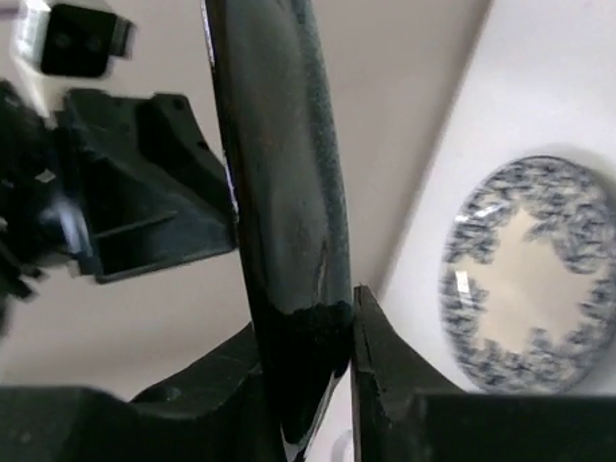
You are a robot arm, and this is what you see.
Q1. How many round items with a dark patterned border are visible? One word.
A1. One

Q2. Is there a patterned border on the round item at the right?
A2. Yes, it has a dark decorative pattern around its edge.

Q3. Depth reading at point (179,296)? (Unit: inches)
A3. 27 inches or so.

Q4. What is the direct line distance between point (392,93) and point (238,112)? (Unit: inches)
A4. Close to 23 inches.

Q5. If you measured from the camera, would point (238,112) or point (446,155) be closer?
A5. Looks like point (238,112).

Q6. Compare the depth of the spot located at (274,153) and point (392,93); which is closer to the camera?
A6. That would be the spot located at (274,153).

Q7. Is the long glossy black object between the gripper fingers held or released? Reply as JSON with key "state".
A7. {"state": "held"}

